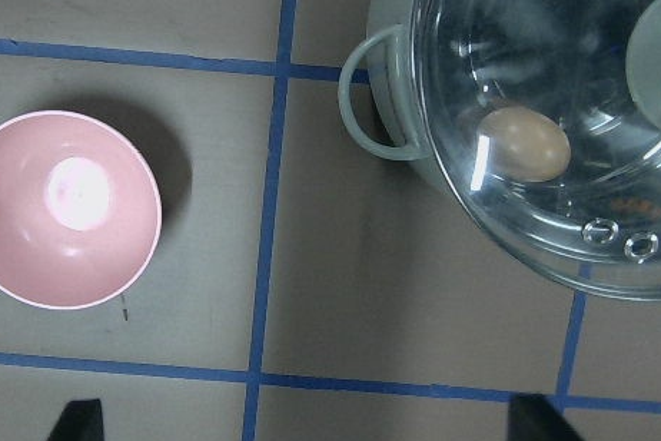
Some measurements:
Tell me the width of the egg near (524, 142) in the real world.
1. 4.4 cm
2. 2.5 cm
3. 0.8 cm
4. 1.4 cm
1
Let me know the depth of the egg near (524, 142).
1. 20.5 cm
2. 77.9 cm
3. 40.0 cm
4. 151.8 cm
3
